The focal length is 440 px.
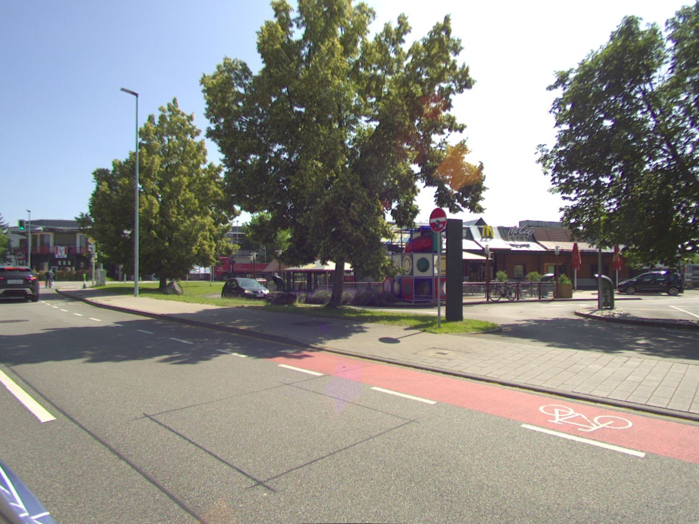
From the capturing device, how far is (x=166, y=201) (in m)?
26.3

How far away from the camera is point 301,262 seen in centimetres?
1574

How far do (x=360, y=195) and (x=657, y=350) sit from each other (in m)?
7.01

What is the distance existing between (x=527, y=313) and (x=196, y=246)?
19305 mm

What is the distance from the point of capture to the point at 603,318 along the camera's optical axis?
15552 millimetres

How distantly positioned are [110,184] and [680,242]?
29837mm

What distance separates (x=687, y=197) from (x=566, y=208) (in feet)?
12.4

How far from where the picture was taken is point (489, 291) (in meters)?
23.2

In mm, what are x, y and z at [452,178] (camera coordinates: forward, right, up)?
(14860, 3532, 2778)

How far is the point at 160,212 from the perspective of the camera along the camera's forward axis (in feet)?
86.4

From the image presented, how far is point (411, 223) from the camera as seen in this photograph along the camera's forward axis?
15925 millimetres

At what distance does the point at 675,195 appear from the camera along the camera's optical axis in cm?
1374

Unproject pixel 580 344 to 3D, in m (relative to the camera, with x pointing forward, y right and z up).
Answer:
(8.73, 4.63, -1.60)

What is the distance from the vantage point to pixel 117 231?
94.0 ft

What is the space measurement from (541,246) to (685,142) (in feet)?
75.0

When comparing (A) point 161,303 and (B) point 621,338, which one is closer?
(B) point 621,338

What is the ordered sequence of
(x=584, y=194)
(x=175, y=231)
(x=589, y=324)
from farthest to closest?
(x=175, y=231) > (x=584, y=194) > (x=589, y=324)

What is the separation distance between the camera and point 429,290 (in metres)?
22.6

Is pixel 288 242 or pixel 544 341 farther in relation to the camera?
pixel 288 242

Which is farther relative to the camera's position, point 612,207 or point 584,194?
point 612,207

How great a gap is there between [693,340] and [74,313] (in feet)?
60.3

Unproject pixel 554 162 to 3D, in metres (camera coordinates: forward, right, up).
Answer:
(14.84, 7.00, 3.31)

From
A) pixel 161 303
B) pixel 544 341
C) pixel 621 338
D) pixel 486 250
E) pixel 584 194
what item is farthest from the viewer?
pixel 486 250
